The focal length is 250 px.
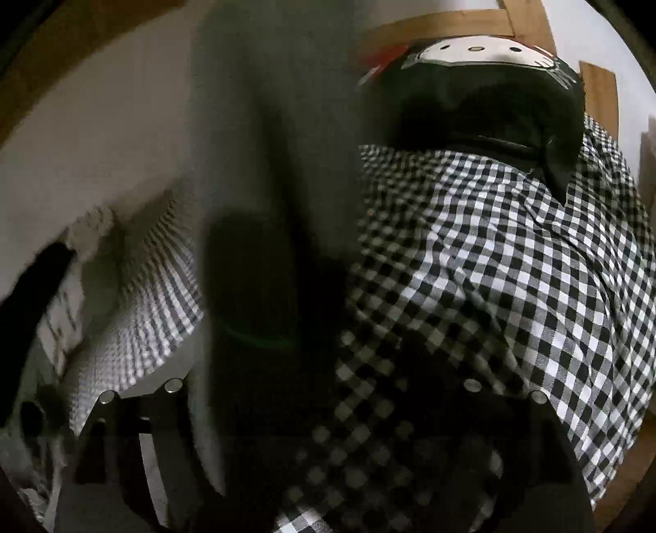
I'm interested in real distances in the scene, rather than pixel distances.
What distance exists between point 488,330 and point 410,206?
0.129 m

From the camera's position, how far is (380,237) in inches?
7.62

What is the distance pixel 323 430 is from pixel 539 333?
0.411ft

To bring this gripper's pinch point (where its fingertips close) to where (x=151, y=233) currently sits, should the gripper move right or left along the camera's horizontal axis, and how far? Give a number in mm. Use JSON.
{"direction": "left", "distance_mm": 411}

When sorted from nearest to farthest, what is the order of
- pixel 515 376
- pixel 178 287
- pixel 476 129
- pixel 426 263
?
pixel 515 376 < pixel 426 263 < pixel 476 129 < pixel 178 287

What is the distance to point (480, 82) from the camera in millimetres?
192

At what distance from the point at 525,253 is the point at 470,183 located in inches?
3.66

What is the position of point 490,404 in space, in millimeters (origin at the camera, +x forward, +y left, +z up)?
(60, -53, -42)

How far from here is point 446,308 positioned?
13.0 cm

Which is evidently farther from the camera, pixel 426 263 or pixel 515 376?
pixel 426 263

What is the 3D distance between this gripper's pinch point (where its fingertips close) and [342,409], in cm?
3.8

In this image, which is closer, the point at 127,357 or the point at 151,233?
the point at 127,357

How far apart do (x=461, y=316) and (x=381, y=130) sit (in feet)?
0.955

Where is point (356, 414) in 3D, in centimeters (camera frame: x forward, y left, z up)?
(10.9, -1.5, -6.8)

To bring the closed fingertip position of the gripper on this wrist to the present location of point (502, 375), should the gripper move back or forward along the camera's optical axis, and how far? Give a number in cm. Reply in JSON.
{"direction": "back", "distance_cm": 3.8}

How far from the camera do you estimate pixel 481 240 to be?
15.2 centimetres

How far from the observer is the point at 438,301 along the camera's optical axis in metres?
0.136

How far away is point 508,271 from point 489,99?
8.41 inches

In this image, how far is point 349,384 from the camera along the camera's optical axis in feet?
0.398

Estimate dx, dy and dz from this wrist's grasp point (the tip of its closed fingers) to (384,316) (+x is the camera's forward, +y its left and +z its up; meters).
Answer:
(0.015, -0.035, 0.010)

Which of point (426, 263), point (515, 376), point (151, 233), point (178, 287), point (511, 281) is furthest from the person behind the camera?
point (151, 233)

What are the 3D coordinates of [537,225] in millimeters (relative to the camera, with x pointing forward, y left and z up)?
(139, -161, 37)

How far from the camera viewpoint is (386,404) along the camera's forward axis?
10.8 cm

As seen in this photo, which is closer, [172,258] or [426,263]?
[426,263]

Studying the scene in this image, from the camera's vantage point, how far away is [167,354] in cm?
20.1

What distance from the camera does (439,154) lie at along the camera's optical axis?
236 mm

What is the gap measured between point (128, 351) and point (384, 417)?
30.0 centimetres
